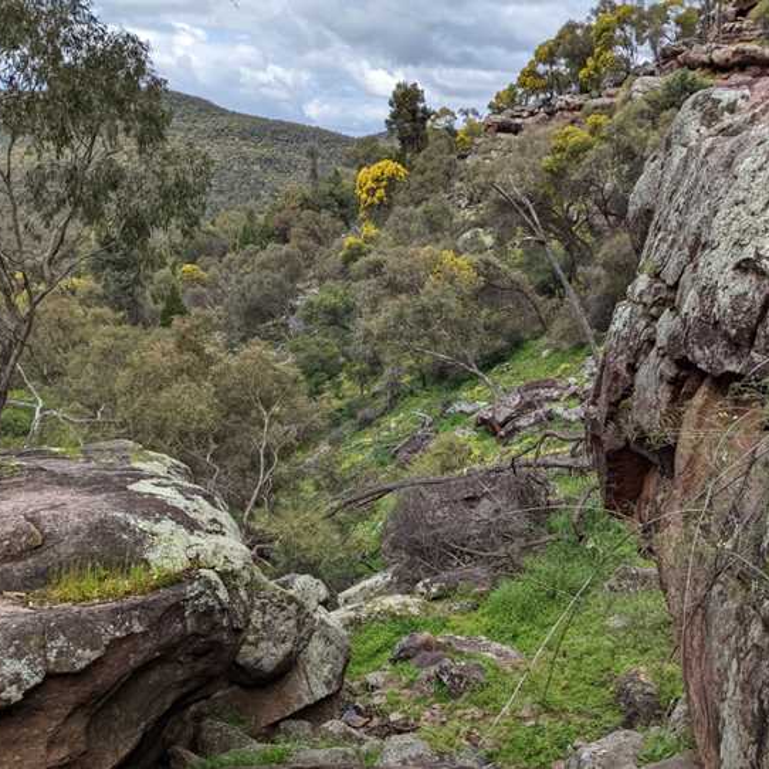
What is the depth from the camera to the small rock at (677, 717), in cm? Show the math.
Edge pixels: (684, 696), (670, 732)
Real span parallel to the image plane ≈ 25.7 cm
Span in pixels = √((684 − 670)² + (732 − 696)²) = 39 px
Focal length ≈ 840 px
Depth = focal length × real span ÷ span in pixels = 840 × 25.7 ÷ 39 = 553.5 cm
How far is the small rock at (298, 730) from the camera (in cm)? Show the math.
Edge pixels: (276, 730), (314, 730)
Real span parallel to the image plane ≈ 37.2 cm
Span in pixels = 314 − 276 = 38 px
Depth = focal length × real span ÷ span in pixels = 840 × 37.2 ÷ 38 = 822.3 cm
